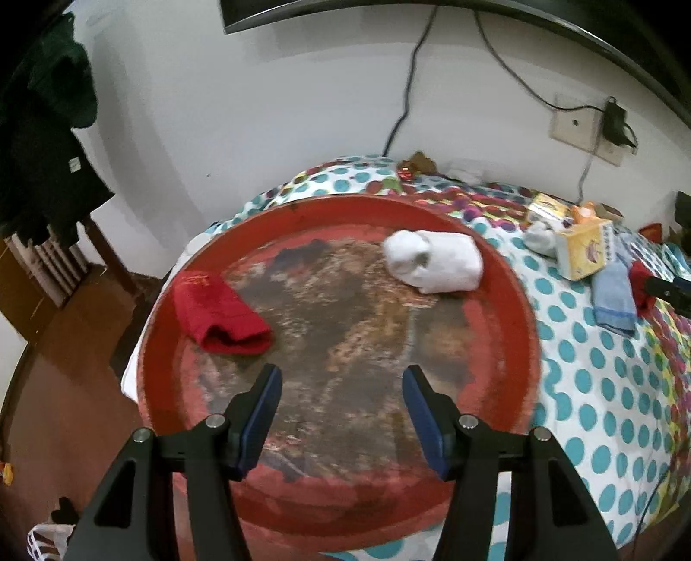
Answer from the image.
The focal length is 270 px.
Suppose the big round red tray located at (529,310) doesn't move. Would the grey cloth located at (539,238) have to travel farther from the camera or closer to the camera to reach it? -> Closer.
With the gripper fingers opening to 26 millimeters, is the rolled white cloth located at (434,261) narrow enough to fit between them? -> No.
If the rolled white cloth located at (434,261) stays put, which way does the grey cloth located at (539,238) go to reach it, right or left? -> Left.
